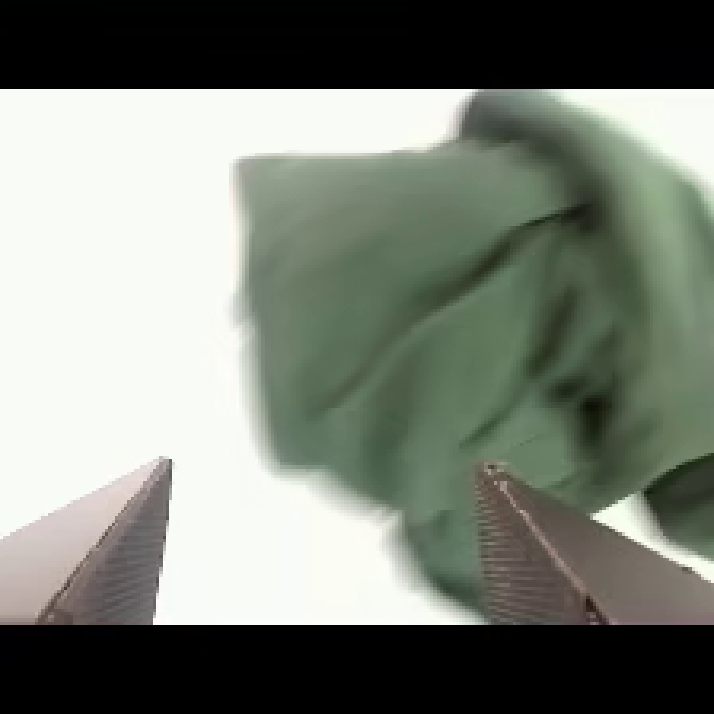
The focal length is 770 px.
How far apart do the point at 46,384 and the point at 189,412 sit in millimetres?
66

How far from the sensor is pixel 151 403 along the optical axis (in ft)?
1.180

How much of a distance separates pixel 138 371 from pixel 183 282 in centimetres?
4.6

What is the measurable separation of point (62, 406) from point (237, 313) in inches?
3.58

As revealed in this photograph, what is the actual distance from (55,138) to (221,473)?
0.555 feet

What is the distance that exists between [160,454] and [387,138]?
183 millimetres

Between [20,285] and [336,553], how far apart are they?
7.85 inches

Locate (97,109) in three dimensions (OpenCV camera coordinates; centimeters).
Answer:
(-10.2, -11.2, 33.0)

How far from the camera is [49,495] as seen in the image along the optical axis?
1.178ft

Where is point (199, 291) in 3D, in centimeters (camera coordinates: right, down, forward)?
(-6.2, -3.6, 35.4)

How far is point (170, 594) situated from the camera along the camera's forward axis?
0.380 metres

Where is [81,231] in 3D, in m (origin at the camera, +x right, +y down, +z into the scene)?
(-0.111, -0.061, 0.338)

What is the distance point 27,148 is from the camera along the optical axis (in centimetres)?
32.8

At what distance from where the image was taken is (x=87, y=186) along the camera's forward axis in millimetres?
335

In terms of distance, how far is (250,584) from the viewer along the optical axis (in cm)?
38.8

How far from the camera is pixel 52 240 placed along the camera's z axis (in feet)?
1.106

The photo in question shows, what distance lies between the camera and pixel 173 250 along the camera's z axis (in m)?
0.348

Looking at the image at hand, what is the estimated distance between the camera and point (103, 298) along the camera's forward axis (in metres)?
0.346
